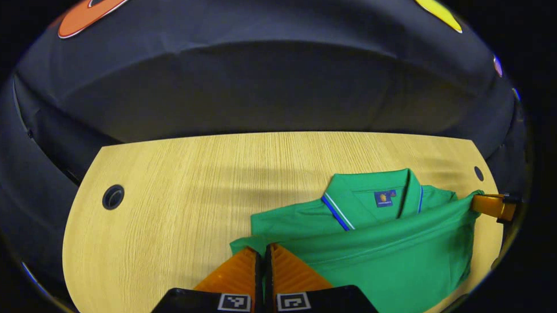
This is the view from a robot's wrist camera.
Pixel (381,225) has a depth from the camera of 7.2 inches.
Comparing pixel (192,293) and pixel (282,62), the more distant object is pixel (282,62).
As far as I can tell, pixel (212,180) is 9.7 inches from the camera.
Along the camera's viewing axis, pixel (349,212) is 8.1 inches out.
Seen from the camera, pixel (270,138) lies at a depth of 12.2 inches.
The direct distance between pixel (192,293) and pixel (270,138) works out to 11.0 inches.
As far as I can tell, pixel (405,124) is 12.2 inches from the camera.
The straight-line distance between pixel (405,124) and pixel (381,225) is 10.0 inches.
